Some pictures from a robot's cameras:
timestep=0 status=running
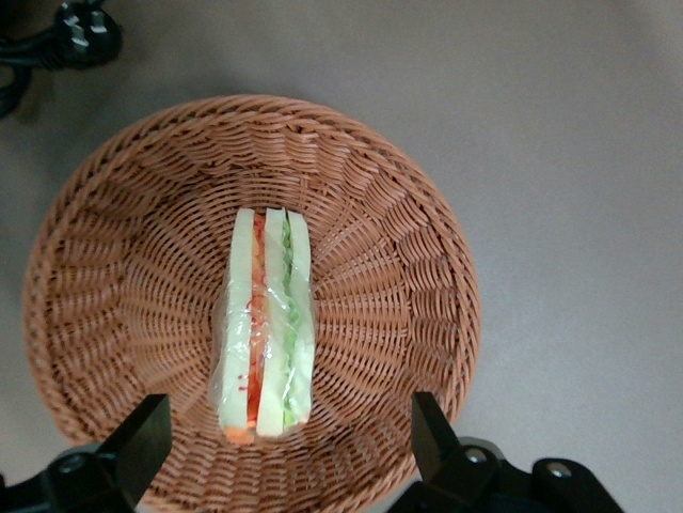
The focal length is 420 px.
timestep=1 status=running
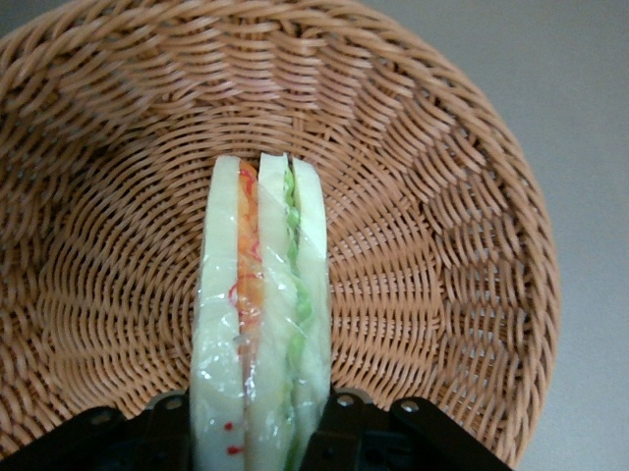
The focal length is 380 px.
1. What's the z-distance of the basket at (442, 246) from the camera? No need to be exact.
21 cm
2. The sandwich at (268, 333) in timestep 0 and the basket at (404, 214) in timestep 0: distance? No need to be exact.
12 cm
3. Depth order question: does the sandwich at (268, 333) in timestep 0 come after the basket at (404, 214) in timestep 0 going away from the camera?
Nope
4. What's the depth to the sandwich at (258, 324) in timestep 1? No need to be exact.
13 cm
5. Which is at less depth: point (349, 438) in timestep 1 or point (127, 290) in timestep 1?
Point (349, 438) in timestep 1
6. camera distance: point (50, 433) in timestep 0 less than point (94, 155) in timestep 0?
Nope
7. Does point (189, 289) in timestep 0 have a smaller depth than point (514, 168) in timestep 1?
Nope
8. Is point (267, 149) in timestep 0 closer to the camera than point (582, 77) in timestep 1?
Nope
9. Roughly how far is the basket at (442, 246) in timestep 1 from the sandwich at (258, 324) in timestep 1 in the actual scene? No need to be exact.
12 cm
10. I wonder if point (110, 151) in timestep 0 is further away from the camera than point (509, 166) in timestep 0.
Nope
